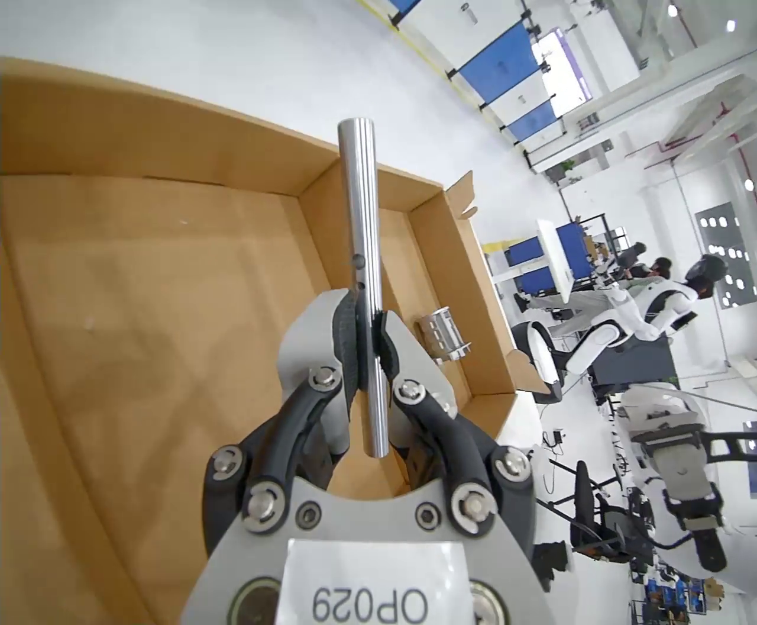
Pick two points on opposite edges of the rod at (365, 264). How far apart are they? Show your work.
Real size ~ 15.2 cm
Endpoints: (355, 117), (379, 458)
Apparent size = sqrt((379 - 355)**2 + (458 - 117)**2) = 342 px
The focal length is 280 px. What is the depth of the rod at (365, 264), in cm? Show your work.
Depth = focal length * real size / apparent size = 280 * 15.2 / 342 = 12.4 cm
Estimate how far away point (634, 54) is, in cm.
393.2
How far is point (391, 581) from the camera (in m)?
0.05
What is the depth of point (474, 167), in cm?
324.1
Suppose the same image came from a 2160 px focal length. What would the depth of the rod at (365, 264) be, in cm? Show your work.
Depth = focal length * real size / apparent size = 2160 * 15.2 / 342 = 96.0 cm
